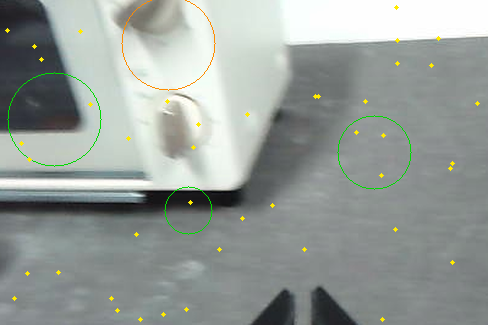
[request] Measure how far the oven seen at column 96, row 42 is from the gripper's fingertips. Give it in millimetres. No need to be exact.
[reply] Roughly 259 mm.
